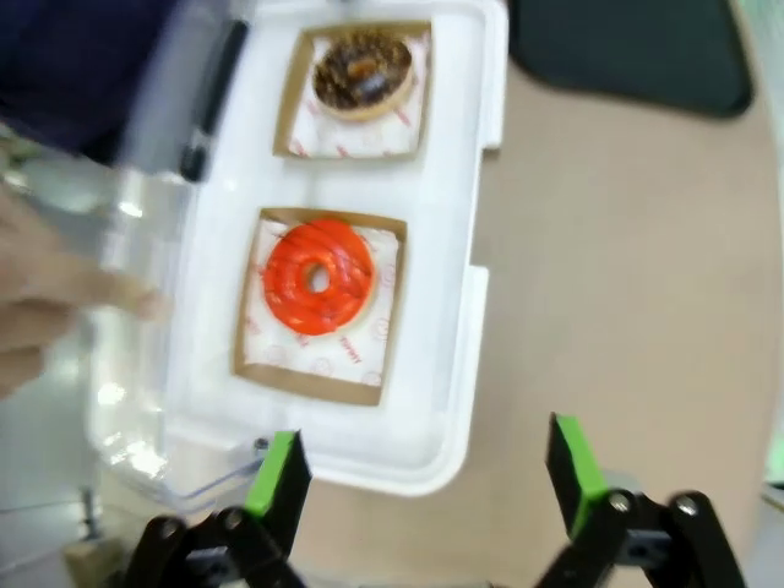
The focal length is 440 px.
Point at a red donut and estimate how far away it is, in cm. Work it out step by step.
Position in the image: (325, 244)
Opposite edges: (277, 318), (359, 236)
Apparent size = sqrt((359 - 277)^2 + (318 - 236)^2) = 116 px
True size ≈ 9.2 cm
Depth = focal length * true size / apparent size = 440 * 9.2 / 116 = 34.9 cm
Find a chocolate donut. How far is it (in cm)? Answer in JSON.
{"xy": [363, 79], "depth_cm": 36.5}
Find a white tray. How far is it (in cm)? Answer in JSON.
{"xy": [191, 417], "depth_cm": 38.2}
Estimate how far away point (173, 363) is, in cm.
40.1
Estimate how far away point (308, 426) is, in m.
0.369
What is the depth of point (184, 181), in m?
0.401
